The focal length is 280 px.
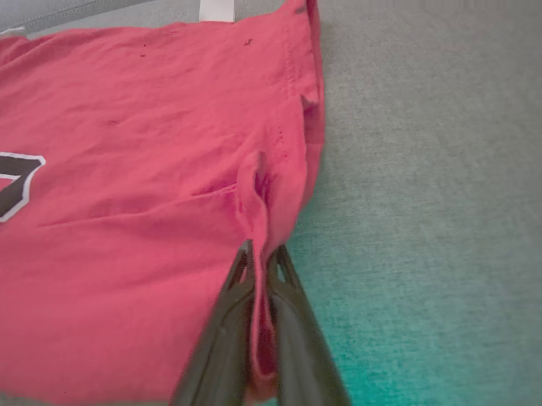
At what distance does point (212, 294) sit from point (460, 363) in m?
0.091

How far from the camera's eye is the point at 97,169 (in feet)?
0.441

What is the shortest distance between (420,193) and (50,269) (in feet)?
0.534

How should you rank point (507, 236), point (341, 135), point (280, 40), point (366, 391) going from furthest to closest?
1. point (280, 40)
2. point (341, 135)
3. point (507, 236)
4. point (366, 391)

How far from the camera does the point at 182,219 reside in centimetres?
11.4

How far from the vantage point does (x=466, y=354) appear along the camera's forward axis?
9.4cm

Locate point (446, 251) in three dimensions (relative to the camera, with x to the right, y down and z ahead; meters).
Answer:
(0.071, 0.019, 0.113)

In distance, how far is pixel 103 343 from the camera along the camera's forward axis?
0.300ft

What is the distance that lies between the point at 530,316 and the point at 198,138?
158mm

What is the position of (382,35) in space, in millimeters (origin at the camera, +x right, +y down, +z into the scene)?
(73, -111, 194)

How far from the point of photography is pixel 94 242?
0.113 meters

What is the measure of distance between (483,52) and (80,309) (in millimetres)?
254

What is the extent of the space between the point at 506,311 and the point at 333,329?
2.51 inches

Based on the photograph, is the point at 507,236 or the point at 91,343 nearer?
the point at 91,343

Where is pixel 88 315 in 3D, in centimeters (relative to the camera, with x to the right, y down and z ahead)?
(-6.9, 4.2, 9.8)

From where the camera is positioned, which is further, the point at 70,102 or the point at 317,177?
the point at 70,102

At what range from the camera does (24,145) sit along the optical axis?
0.149 meters

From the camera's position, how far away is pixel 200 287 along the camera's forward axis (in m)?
0.101

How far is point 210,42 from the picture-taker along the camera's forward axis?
0.633 feet

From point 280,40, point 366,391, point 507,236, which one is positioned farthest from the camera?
point 280,40

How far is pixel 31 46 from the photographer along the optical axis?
198 mm

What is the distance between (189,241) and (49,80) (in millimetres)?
164

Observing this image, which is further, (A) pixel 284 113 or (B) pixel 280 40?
(B) pixel 280 40
